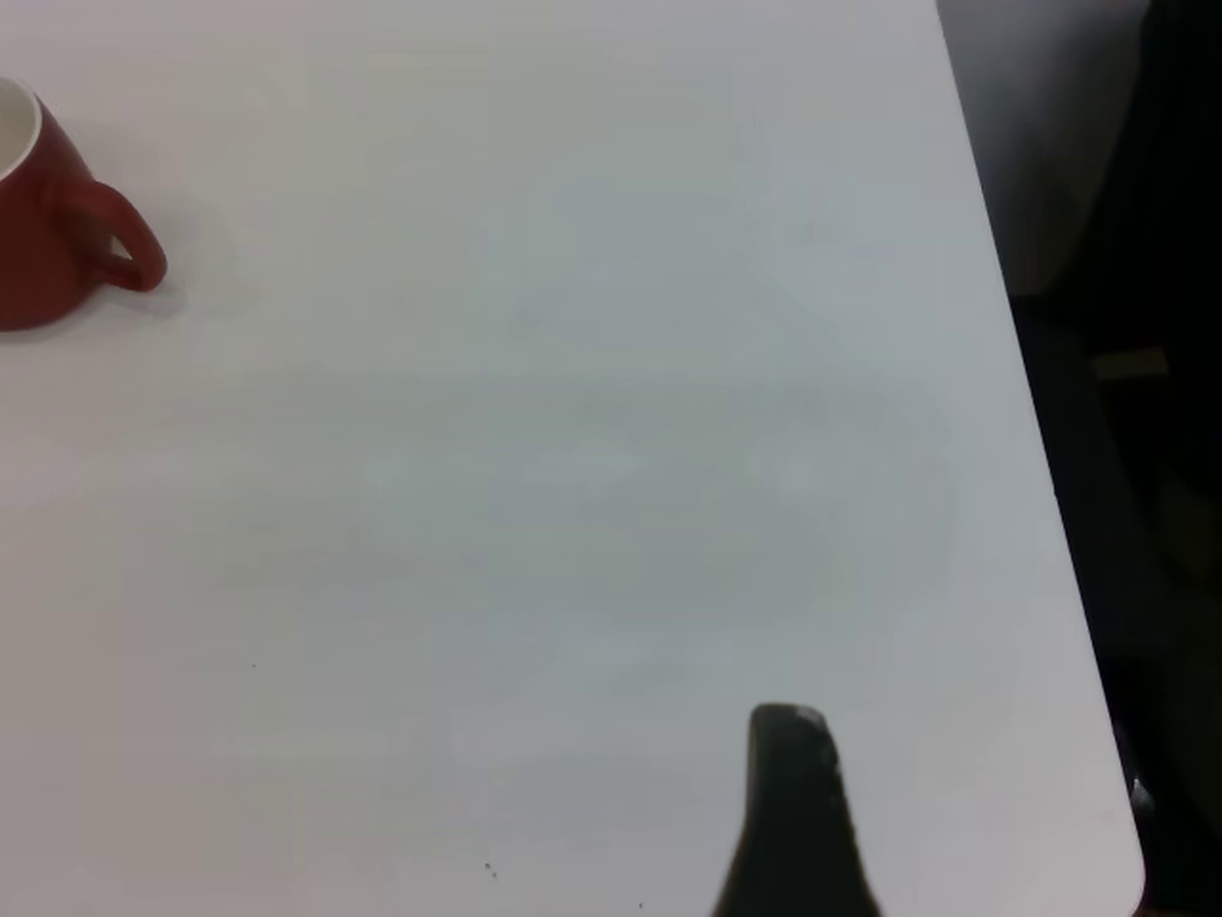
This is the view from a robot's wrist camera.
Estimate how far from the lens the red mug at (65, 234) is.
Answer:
around 50.7cm
